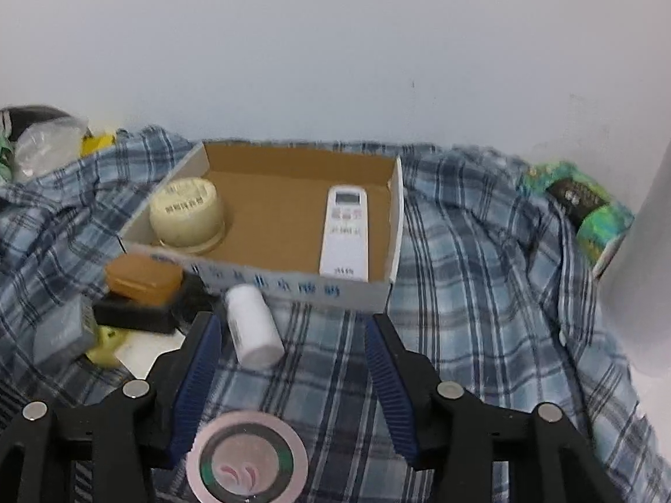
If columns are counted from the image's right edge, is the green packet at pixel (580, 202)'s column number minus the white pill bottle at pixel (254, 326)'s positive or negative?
negative
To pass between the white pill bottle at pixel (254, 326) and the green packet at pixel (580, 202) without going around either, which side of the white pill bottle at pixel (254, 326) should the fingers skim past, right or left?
right
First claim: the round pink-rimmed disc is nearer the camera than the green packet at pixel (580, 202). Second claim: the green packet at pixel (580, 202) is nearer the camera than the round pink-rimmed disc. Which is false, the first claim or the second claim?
the second claim
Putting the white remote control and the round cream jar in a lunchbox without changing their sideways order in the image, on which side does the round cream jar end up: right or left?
left
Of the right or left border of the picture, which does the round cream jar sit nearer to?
left
